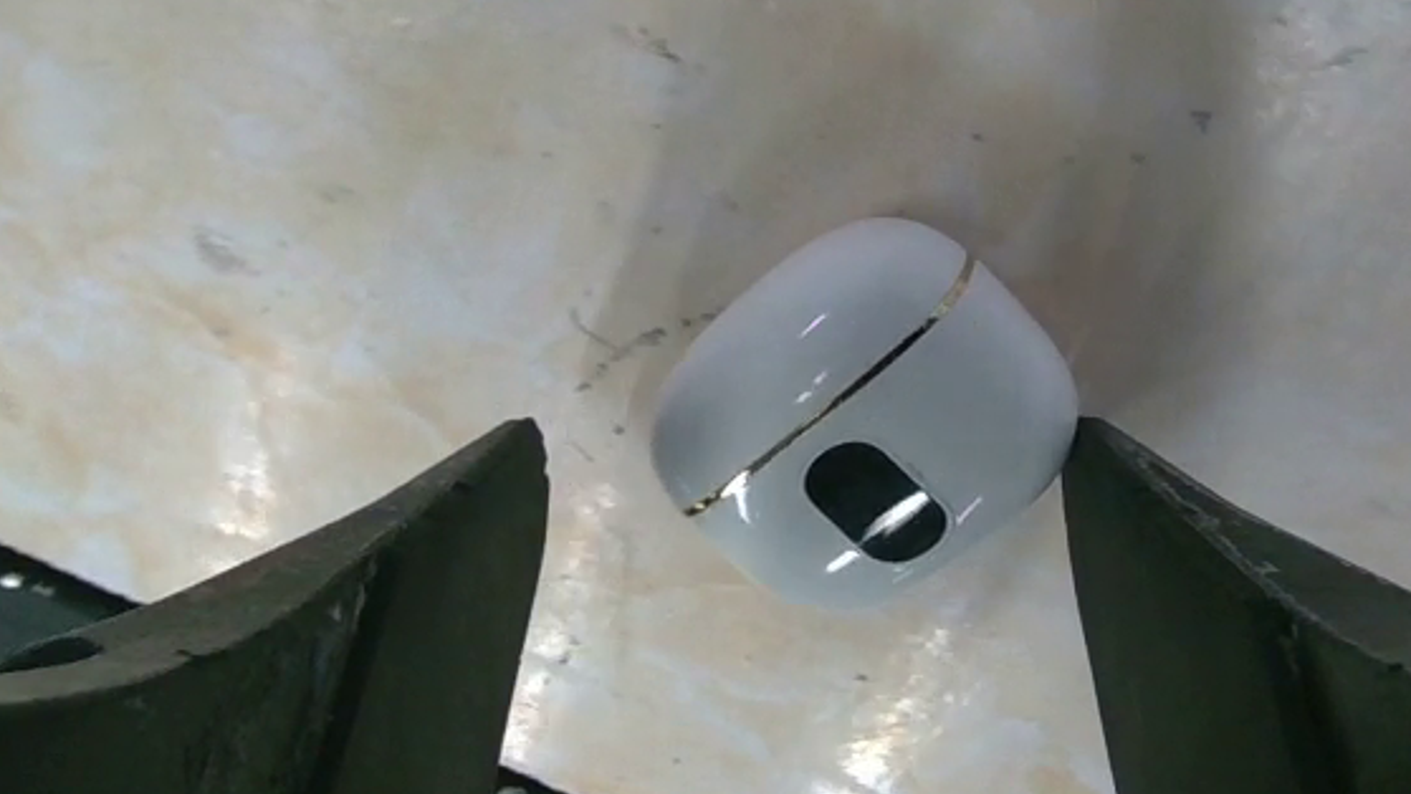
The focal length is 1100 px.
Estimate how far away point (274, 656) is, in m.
0.073
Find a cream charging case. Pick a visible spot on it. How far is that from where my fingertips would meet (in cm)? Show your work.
Where the fingertips would meet: pixel (803, 439), depth ≈ 14.9 cm
Cream charging case: pixel (866, 421), depth ≈ 13.1 cm
Ahead = object depth - fingertip depth = 13.1 - 14.9 = -1.8 cm
Right of the fingertips ≈ 0.8 cm
Down from the fingertips ≈ -0.5 cm
Straight-line distance = √(ahead² + right² + down²) = √((-1.8)² + 0.8² + (-0.5)²) = 2.0 cm
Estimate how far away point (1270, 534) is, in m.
0.103
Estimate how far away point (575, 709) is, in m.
0.191
